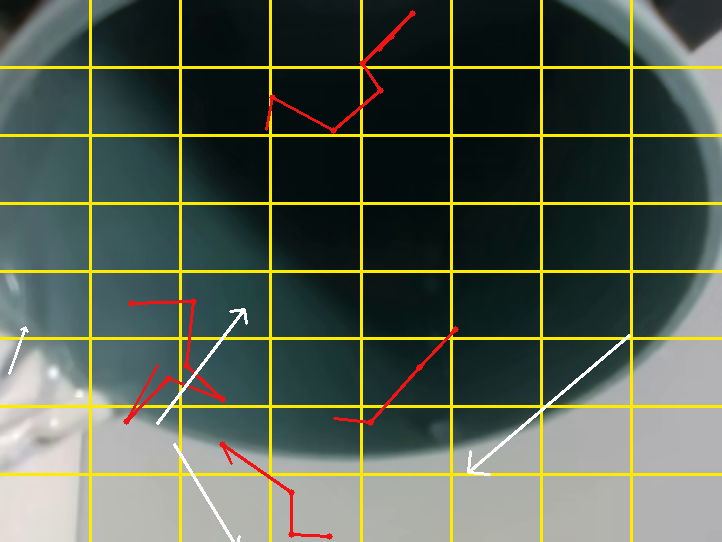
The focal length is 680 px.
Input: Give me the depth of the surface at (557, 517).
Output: The scene depth at the surface at (557, 517) is 29.0 cm.
